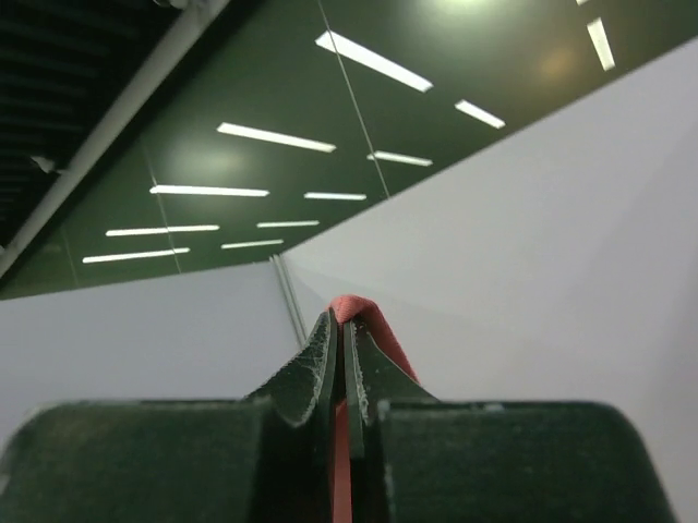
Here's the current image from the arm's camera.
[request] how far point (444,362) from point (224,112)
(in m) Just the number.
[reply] 1.44
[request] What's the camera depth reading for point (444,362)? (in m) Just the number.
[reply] 1.05
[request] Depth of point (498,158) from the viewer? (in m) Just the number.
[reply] 0.91
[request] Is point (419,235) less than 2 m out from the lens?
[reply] yes
